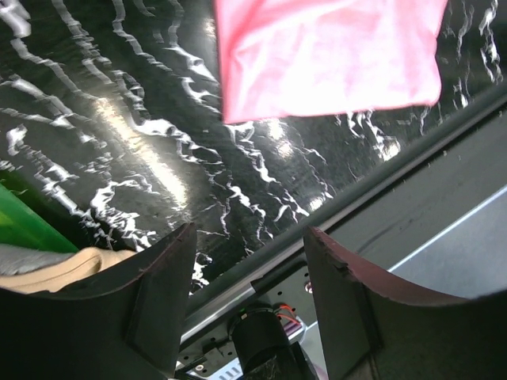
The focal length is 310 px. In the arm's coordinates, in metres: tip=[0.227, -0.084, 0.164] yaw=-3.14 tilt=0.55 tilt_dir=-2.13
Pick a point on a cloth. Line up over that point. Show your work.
Cloth: at (298, 57)
Where the gripper would land: (200, 149)
Offset right in the image: about 0.085 m
Offset up in the image: about 0.079 m
Image right, in the arm's axes = (cos(yaw), sin(yaw)) = (cos(-3.14), sin(-3.14)) = (-1.000, -0.002)
Image up, in the arm's axes = (-sin(yaw), cos(yaw)) = (0.002, -1.000)
Move = offset right * image right + offset up * image up = 0.085 * (-1.000, -0.002) + 0.079 * (0.002, -1.000) = (-0.085, -0.079) m
Goal = tip + move = (0.227, -0.084) + (-0.085, -0.079) = (0.142, -0.163) m
Length of the move = sqrt((-0.085)^2 + (-0.079)^2) = 0.116 m
Lined up to begin with (within 0.02 m)? 0.116 >= 0.02, so no
